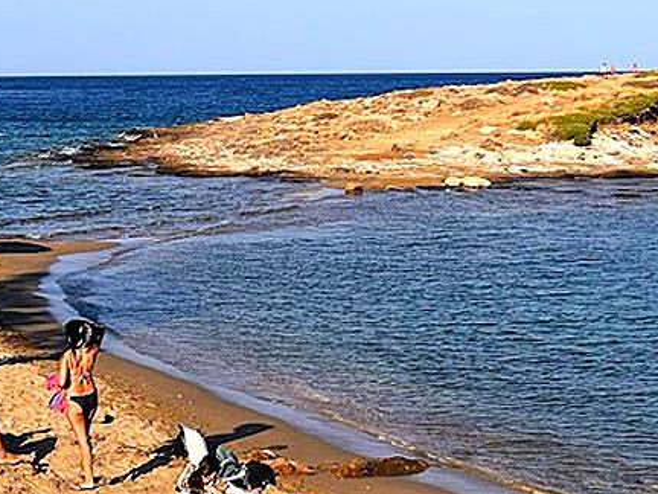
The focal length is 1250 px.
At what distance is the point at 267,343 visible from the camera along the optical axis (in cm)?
2246

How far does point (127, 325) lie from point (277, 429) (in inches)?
311

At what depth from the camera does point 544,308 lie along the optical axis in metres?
25.8

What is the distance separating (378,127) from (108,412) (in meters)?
50.2

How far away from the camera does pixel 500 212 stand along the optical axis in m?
42.9

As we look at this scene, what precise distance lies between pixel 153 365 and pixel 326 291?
7360mm

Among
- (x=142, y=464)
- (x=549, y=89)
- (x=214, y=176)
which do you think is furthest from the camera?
(x=549, y=89)

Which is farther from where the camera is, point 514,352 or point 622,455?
point 514,352

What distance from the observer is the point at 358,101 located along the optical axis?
260 feet

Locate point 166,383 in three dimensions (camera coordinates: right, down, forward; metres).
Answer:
(-2.51, 2.10, 19.32)

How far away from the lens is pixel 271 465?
596 inches

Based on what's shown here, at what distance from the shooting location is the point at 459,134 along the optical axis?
204 feet

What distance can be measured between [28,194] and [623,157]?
2757 centimetres

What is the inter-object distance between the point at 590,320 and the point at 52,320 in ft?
33.4

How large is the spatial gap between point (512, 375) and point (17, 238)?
1987 centimetres

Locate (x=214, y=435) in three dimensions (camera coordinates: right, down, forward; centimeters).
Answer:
(-152, 244, 1650)

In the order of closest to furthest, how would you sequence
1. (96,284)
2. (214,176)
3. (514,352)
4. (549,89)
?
(514,352)
(96,284)
(214,176)
(549,89)

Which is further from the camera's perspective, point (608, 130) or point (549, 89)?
point (549, 89)

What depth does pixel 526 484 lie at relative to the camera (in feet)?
50.0

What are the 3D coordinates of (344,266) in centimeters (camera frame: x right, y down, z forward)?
(34, 44, 3097)

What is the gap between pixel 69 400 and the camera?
45.2 ft

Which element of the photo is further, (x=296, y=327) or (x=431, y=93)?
(x=431, y=93)

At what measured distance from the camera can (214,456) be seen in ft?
43.1
